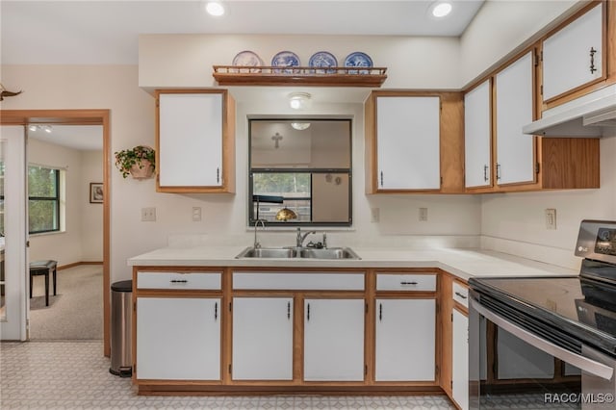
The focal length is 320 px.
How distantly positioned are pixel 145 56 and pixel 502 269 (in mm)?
2716

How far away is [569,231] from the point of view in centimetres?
178

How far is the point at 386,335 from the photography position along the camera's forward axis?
2064mm

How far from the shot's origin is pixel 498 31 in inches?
74.5

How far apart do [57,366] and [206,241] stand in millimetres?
1475

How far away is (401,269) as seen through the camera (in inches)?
81.4

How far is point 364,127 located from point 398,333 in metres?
1.62

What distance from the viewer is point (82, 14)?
2.12 metres

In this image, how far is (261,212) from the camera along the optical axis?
277 cm

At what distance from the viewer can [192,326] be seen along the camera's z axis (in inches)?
81.5

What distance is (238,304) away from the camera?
2.07 metres

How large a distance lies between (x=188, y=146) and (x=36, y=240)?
4.96 metres

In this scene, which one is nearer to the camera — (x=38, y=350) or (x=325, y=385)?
(x=325, y=385)

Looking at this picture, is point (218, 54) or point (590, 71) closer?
point (590, 71)

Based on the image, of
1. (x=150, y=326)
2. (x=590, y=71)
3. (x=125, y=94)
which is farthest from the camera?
(x=125, y=94)

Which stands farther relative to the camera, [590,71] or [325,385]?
[325,385]

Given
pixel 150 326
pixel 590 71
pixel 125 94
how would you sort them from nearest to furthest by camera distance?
pixel 590 71 → pixel 150 326 → pixel 125 94

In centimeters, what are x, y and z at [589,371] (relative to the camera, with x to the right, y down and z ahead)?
(81, 48, 93)

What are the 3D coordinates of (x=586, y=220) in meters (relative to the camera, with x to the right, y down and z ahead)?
(1.36, 0.08, 1.56)

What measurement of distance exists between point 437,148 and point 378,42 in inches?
35.0

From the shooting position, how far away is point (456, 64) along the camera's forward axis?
7.69 ft

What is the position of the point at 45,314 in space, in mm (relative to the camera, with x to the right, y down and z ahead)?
(-3005, 1252, 3666)

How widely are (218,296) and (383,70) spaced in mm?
1889
